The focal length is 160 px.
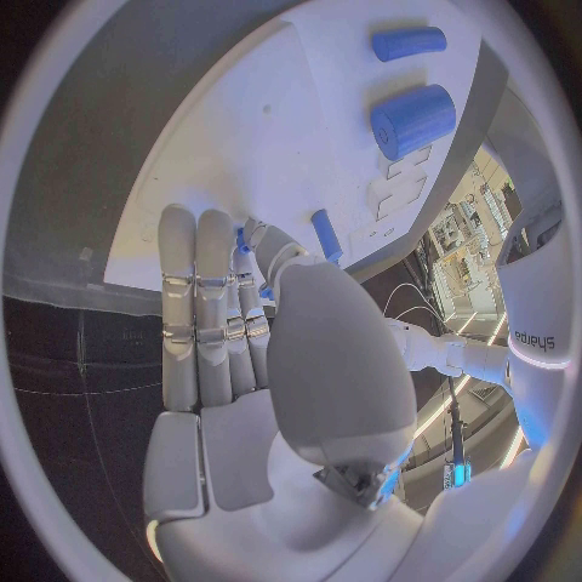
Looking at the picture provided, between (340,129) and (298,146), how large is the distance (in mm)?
32

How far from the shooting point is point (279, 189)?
0.124 m

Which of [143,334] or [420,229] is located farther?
[143,334]

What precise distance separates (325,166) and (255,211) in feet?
0.219

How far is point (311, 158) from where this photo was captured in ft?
0.349

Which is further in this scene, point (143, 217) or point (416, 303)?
point (416, 303)

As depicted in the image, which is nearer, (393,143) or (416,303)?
(393,143)

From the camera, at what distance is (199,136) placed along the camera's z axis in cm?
6.8

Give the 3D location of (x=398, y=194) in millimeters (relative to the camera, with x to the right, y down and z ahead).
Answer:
(128, -87, 147)

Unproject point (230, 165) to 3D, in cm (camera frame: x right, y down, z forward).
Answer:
(-3.6, -6.6, 9.2)

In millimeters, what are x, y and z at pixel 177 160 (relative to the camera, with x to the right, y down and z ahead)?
(-64, -62, 73)

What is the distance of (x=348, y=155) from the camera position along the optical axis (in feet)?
0.367

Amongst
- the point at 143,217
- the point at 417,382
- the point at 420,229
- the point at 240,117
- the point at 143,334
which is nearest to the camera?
the point at 240,117

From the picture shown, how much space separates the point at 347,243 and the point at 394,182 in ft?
0.414

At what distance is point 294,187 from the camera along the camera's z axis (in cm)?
12.7

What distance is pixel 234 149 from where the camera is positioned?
8.4cm

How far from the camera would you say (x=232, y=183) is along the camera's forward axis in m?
0.104

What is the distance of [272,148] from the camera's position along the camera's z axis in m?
0.092

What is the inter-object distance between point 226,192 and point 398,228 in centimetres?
33.3

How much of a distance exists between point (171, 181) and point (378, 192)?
18.6cm

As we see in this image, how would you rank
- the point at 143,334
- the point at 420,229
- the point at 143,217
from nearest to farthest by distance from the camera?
1. the point at 143,217
2. the point at 420,229
3. the point at 143,334

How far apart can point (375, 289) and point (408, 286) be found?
0.558ft

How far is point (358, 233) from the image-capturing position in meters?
0.240
